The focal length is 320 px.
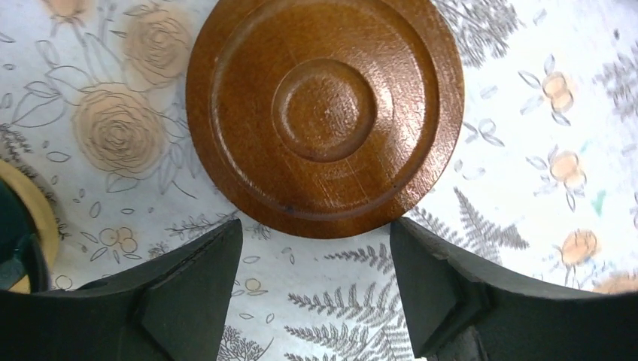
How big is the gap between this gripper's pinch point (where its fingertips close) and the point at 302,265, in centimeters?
2.4

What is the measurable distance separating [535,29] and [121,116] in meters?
0.17

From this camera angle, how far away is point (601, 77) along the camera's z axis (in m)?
0.13

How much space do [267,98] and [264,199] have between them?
0.04 m

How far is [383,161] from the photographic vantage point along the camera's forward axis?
0.13 meters

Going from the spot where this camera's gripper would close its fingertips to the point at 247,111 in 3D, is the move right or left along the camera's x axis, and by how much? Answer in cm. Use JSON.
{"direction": "left", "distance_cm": 2.7}

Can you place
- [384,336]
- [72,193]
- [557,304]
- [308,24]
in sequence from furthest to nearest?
[384,336] > [72,193] > [308,24] > [557,304]

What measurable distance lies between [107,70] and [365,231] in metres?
0.13

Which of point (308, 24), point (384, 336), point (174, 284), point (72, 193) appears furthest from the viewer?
point (384, 336)

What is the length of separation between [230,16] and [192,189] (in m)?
0.07

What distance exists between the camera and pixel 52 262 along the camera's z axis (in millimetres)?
146

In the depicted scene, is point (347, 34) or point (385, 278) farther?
point (385, 278)

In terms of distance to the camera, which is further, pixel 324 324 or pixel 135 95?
pixel 324 324

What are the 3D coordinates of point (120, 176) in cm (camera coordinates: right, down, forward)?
(-9.0, -0.3, 14.5)

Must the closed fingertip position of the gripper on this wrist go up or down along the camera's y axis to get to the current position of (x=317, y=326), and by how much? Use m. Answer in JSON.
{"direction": "down", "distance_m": 0.056}

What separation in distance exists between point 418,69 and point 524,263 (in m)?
0.11

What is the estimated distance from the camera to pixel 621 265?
0.524 ft

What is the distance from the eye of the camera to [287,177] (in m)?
0.14

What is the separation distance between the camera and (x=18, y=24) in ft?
0.42

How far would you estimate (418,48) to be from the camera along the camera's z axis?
4.83 inches

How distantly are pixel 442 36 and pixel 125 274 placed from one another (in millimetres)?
129

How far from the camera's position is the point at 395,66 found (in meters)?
0.12

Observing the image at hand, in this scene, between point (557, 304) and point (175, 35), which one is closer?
point (557, 304)

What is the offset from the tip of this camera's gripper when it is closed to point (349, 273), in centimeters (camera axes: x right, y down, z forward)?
(1.6, 2.5, 1.1)

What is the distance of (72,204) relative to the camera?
149 mm

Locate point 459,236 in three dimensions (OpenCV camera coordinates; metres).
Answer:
(0.067, 0.025, 0.155)

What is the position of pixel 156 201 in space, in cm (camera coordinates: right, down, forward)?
(-7.6, 0.8, 14.8)
